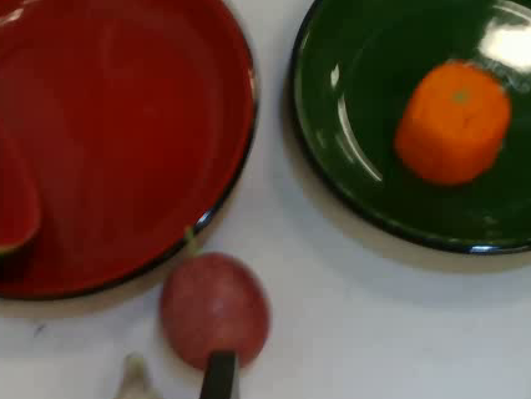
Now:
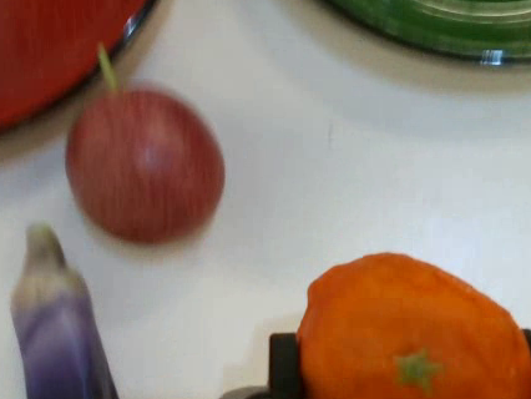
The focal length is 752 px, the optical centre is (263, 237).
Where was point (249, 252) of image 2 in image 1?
[287, 383]
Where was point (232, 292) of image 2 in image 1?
out of view
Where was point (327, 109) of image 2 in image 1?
[347, 278]
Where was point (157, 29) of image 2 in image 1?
[225, 216]
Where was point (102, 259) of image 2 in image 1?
[175, 384]
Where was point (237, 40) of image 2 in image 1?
[283, 226]
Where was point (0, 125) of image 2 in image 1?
[112, 281]
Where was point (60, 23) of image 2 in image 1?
[155, 210]
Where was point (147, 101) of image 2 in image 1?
[220, 267]
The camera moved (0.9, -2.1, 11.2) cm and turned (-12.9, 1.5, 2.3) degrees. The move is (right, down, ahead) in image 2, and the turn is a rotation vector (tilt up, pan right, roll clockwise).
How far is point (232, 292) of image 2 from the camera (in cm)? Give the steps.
Same point in image 1: out of view, so can't triangulate
Depth by eye: about 32.4 cm
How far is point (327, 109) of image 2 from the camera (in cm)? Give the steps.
Same point in image 1: (347, 278)
Lens distortion: small
Corrected for the turn = (347, 278) rotated by (12.9, -1.5, -2.3) degrees = (326, 104)
Disparity in y = 104 - 109 = -5 px, too small to triangulate
Depth by eye: about 33.3 cm
